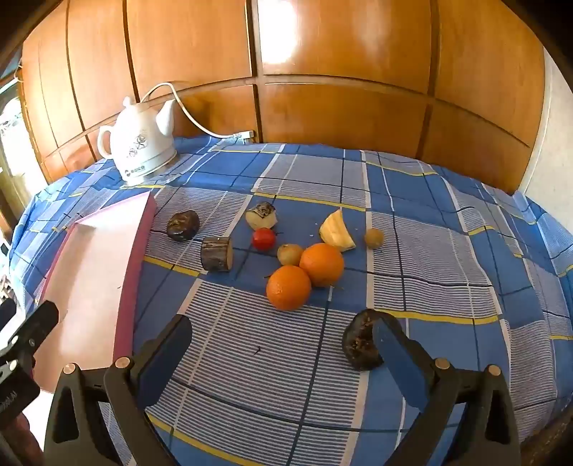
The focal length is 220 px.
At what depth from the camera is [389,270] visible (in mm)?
218

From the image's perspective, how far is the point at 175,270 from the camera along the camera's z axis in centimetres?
22.5

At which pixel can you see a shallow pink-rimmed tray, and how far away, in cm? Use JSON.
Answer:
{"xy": [143, 215], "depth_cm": 25.3}

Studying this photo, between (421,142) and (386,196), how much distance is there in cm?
24.3

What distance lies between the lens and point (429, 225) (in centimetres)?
26.3

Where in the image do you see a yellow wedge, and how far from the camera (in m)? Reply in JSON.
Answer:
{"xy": [337, 231], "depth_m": 0.232}

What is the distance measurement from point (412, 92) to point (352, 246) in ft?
1.279

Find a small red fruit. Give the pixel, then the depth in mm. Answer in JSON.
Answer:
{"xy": [263, 239], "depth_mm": 232}

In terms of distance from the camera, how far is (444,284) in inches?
7.75

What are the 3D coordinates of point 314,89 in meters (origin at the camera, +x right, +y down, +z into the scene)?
(0.068, -0.341, 0.373)

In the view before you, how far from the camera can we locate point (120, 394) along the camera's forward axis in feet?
0.142

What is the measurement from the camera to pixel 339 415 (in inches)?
4.90

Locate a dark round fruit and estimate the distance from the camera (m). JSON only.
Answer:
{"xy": [183, 225], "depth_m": 0.247}

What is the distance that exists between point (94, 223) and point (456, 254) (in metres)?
0.571

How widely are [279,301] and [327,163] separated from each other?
298mm

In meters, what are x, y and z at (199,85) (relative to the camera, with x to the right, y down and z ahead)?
(-0.202, -0.402, 0.397)

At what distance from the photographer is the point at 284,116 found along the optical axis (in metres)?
0.435

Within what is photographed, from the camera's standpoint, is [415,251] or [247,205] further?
[247,205]

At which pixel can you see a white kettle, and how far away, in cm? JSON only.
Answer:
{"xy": [141, 143], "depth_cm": 33.9}

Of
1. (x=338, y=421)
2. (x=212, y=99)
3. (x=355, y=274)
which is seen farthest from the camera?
(x=212, y=99)

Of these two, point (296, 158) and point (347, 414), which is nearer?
point (347, 414)

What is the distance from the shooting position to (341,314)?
7.38 inches
